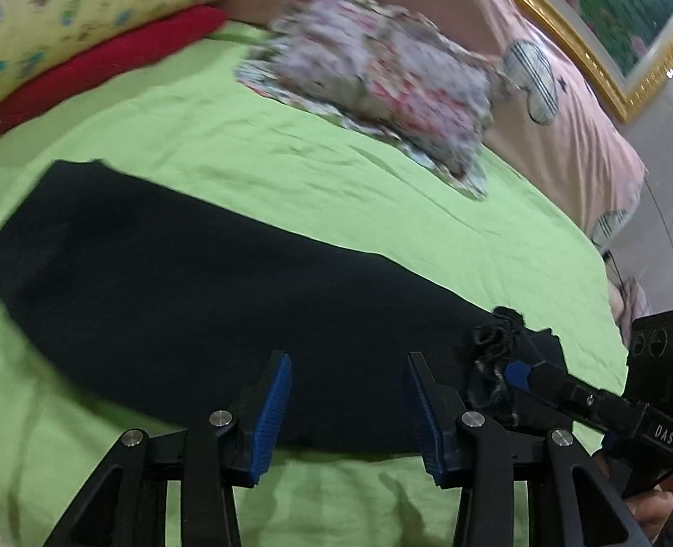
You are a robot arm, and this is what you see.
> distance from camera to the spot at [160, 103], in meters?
0.267 m
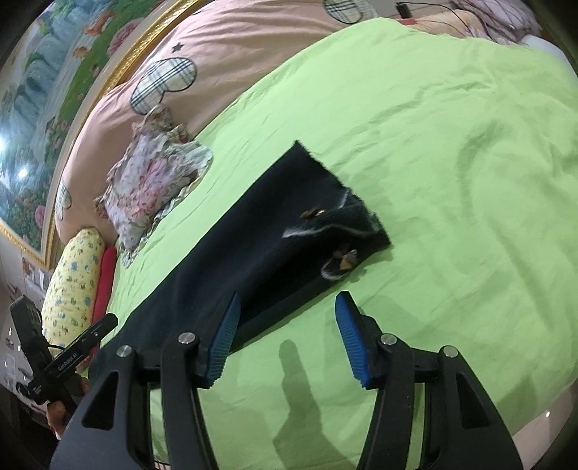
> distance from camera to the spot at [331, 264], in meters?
0.136 m
